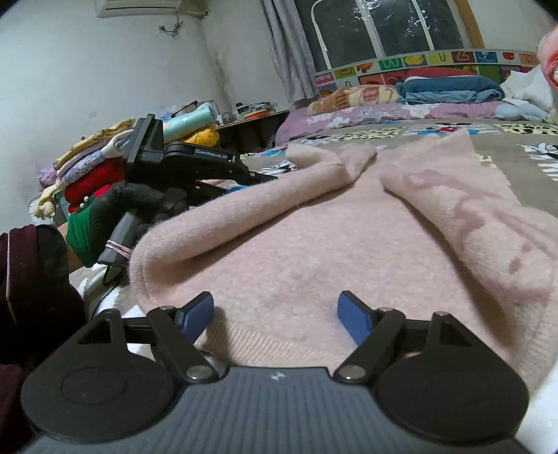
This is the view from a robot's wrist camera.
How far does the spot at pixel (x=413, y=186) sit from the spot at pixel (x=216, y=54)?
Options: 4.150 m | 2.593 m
2.593 m
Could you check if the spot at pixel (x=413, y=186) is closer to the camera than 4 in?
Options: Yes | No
No
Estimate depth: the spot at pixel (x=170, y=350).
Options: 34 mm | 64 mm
64 mm
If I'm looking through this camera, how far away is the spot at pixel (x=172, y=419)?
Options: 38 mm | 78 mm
38 mm
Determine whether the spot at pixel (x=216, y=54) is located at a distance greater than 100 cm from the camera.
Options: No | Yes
Yes
